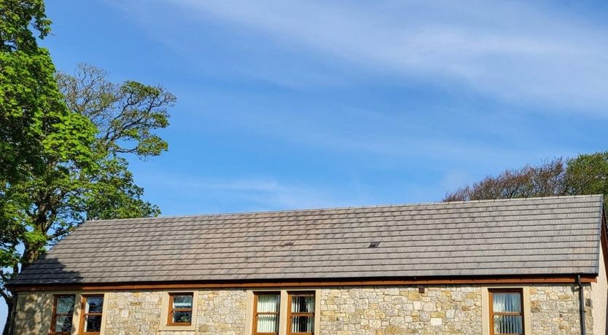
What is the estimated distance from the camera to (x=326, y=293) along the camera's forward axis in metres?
19.5

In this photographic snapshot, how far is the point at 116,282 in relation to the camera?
21.6m

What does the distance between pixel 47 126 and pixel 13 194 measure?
245 centimetres

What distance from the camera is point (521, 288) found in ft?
58.0

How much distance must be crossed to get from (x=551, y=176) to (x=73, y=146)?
30.5m

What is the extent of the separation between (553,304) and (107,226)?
15.0 meters

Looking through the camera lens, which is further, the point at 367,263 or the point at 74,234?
the point at 74,234

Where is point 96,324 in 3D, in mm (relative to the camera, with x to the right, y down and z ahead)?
(-6057, 4588, 21734)

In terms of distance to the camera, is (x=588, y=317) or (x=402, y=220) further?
(x=402, y=220)

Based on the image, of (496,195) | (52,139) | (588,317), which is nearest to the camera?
(588,317)

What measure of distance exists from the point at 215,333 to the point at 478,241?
7443 mm

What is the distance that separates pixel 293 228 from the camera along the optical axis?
2262 centimetres

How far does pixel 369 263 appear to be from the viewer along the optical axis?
19.7 metres

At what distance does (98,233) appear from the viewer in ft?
82.2

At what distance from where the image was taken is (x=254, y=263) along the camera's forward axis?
21.0 metres

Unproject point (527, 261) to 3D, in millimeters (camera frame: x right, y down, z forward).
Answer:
(5433, 2278, 18094)

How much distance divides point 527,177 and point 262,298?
28124 mm

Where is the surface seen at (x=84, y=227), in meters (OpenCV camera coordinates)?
(-7.56, 2.07, 25.67)

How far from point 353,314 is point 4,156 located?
9311mm

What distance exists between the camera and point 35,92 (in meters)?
18.9

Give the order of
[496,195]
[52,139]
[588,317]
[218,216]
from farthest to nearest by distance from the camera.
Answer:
[496,195] → [218,216] → [52,139] → [588,317]

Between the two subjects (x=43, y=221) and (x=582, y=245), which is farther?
(x=43, y=221)

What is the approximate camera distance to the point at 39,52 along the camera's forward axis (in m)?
19.8
